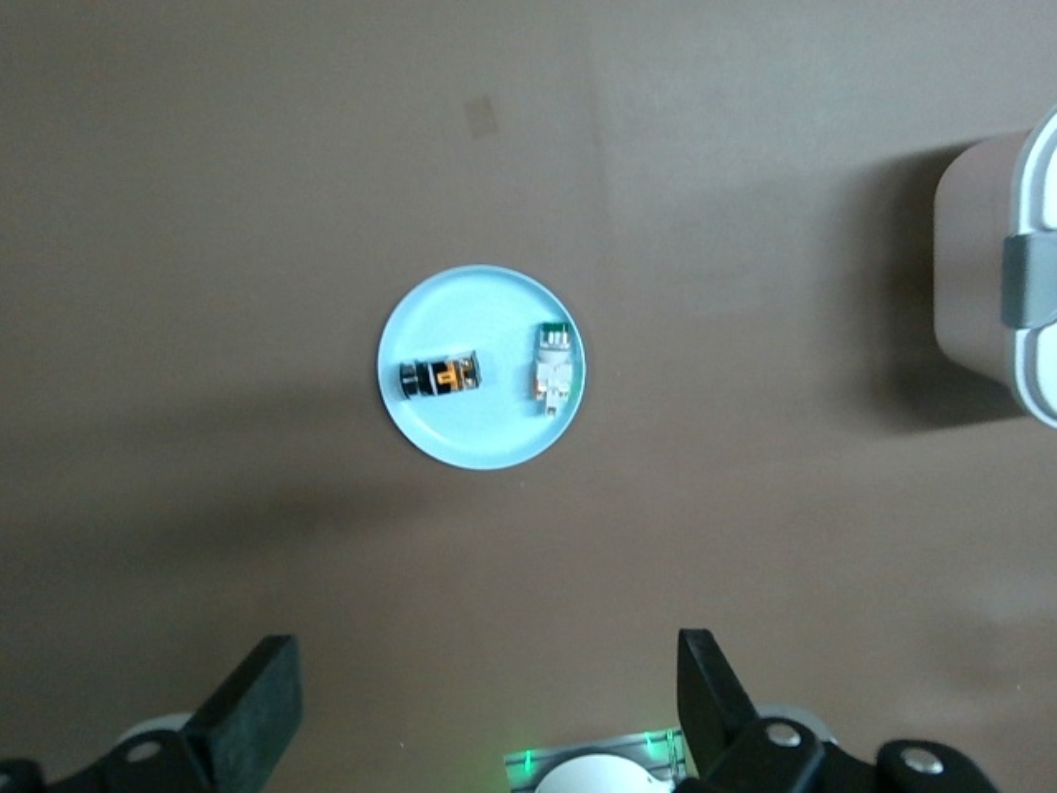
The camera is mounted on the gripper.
1. How wide is the light blue plate at (488,438) from the gripper's point of view? (in m) Roughly is fine.
0.19 metres
2. In three-dimensional space, how far apart are the white box at (1008,265) and the light blue plate at (488,438)? (in m) Roughly is fine.
0.43 metres
3. For the light blue plate at (488,438) and the white box at (1008,265), whose distance to the camera is larger?
the light blue plate
4. distance camera the orange switch at (440,375)
(in m) Roughly is fine.
0.55 metres
